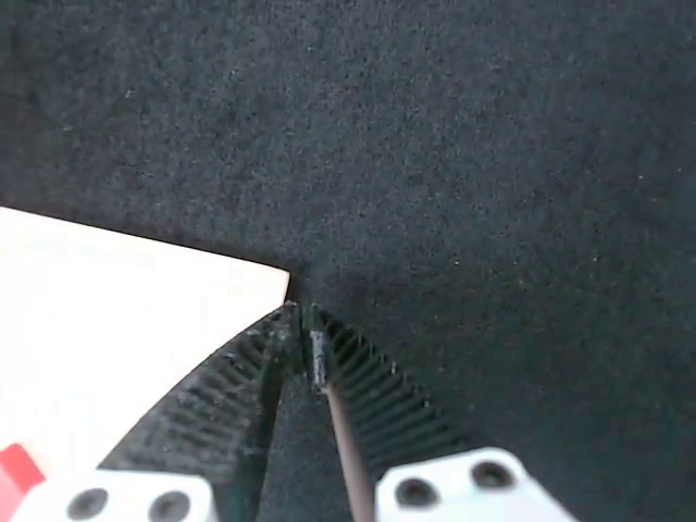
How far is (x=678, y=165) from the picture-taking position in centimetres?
14.3

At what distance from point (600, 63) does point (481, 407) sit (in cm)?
10.4

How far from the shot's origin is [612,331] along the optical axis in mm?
145

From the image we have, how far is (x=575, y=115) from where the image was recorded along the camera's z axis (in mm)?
140

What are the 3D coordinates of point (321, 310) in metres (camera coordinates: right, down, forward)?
(-0.005, 0.015, 0.128)

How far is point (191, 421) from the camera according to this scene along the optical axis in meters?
0.09

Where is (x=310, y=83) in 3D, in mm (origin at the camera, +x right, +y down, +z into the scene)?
(-9, -47, 137)

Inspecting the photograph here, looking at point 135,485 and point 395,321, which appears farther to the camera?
point 395,321

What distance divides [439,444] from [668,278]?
102 millimetres

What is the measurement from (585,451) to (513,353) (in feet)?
0.12

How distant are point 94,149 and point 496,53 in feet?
0.38

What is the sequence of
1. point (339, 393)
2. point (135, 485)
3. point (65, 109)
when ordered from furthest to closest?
point (65, 109), point (339, 393), point (135, 485)

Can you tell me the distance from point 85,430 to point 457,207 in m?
0.12

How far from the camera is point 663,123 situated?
5.58 inches

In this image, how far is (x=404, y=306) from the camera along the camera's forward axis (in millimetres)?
142

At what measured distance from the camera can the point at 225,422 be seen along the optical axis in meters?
0.09

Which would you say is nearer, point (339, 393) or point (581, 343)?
point (339, 393)

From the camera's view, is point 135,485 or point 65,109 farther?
point 65,109

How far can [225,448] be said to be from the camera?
0.08 meters

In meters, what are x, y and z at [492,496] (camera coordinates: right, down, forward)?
(0.023, 0.037, 0.075)

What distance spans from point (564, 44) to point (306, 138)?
0.253 feet

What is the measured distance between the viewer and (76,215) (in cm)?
13.8

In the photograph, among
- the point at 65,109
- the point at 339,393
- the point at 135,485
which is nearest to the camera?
the point at 135,485
